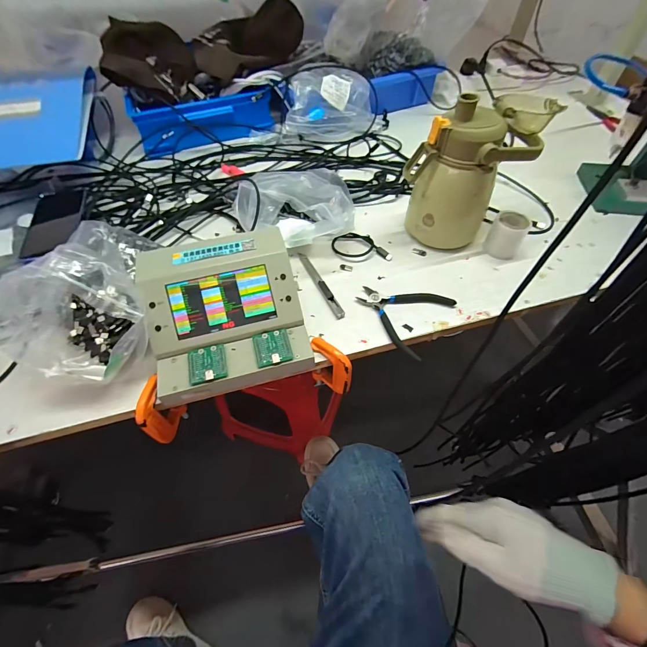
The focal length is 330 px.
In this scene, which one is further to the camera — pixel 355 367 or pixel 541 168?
pixel 355 367

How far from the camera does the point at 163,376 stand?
0.355m

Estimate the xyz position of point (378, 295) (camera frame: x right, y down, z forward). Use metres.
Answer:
(0.073, -0.036, 0.436)

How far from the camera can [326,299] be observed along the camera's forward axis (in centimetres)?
44.0

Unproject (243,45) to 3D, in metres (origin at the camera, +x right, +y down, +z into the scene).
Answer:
(-0.171, -0.595, 0.709)

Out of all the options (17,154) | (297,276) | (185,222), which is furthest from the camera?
(17,154)

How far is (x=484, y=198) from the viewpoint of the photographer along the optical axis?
45.0cm

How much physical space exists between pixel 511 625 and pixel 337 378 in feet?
1.834

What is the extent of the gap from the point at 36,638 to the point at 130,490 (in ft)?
1.266

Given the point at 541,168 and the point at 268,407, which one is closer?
the point at 541,168

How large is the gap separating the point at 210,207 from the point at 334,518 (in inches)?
19.94

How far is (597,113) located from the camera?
761mm

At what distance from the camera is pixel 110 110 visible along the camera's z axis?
0.701 meters

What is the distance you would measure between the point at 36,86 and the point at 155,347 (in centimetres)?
62.6

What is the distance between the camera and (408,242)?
51.2 cm

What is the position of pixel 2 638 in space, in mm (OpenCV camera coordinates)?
(-764, 749, 788)

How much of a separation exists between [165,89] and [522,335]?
839 mm

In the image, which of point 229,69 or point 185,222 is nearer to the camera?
point 185,222

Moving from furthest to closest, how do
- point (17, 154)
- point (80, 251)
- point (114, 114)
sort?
point (114, 114) → point (17, 154) → point (80, 251)

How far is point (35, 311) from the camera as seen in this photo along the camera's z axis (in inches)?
14.09

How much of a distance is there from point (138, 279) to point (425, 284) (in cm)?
35.8

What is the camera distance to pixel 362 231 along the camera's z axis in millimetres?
528

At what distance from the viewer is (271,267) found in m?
0.382
